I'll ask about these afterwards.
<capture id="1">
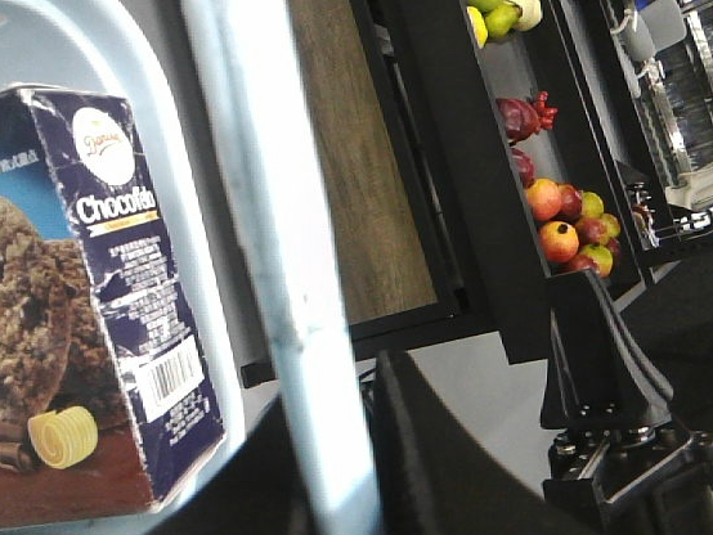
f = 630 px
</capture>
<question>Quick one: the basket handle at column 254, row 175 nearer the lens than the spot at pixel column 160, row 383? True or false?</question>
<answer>True.</answer>
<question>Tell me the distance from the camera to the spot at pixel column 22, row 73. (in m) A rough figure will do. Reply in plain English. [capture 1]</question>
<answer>About 0.20 meters from the camera.</answer>
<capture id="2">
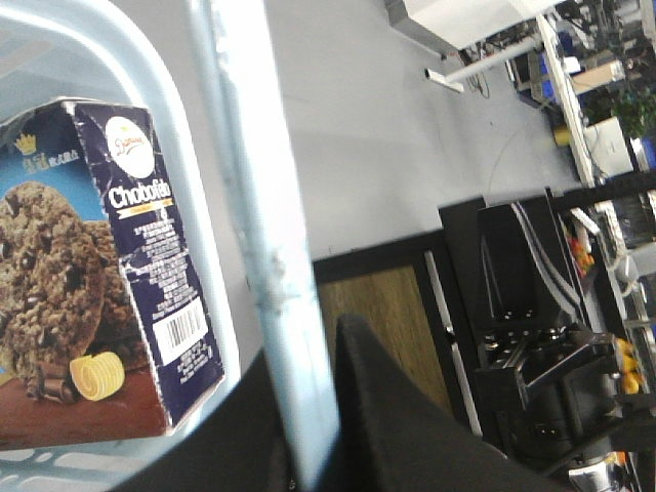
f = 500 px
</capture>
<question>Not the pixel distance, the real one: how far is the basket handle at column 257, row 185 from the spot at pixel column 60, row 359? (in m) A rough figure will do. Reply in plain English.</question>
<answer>About 0.15 meters apart.</answer>
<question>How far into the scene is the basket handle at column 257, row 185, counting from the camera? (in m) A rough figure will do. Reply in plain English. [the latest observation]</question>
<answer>That's 0.07 meters.</answer>
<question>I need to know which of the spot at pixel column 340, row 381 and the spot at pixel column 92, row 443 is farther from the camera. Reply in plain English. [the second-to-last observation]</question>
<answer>The spot at pixel column 92, row 443 sits farther back.</answer>
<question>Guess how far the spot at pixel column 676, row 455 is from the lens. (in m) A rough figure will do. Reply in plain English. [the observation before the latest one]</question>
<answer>Depth: 0.29 meters.</answer>
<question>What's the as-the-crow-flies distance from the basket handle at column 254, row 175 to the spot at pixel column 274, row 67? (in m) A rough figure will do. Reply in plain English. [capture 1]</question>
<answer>roughly 0.01 meters</answer>
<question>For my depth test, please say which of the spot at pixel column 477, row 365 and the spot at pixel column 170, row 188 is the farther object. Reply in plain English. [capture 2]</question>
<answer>I think the spot at pixel column 477, row 365.</answer>
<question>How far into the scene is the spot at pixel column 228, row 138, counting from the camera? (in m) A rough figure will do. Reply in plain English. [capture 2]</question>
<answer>Around 0.07 meters.</answer>
